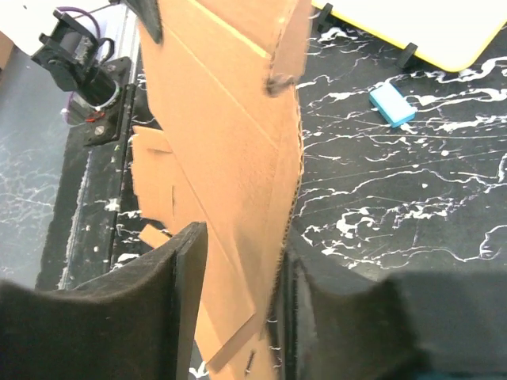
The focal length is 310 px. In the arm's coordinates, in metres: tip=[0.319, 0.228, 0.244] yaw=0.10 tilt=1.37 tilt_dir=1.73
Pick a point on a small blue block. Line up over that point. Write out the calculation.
Small blue block: at (397, 111)
Going straight down, the gripper lands at: (300, 299)
Error right in the image ≈ 0.142 m
Error up in the image ≈ 0.214 m
Image right, in the arm's axes = (cos(yaw), sin(yaw)) = (cos(0.10), sin(0.10)) = (0.995, 0.100)
Image up, in the arm's axes = (-sin(yaw), cos(yaw)) = (-0.100, 0.995)
Move = error right × image right + error up × image up = 0.142 × (0.995, 0.100) + 0.214 × (-0.100, 0.995) = (0.120, 0.227) m
Target = tip + move = (0.319, 0.228) + (0.120, 0.227) = (0.439, 0.455) m
Distance to move = √(0.120² + 0.227²) = 0.257 m
Lined up before moving (within 0.02 m)? 0.257 ≥ 0.02, so no
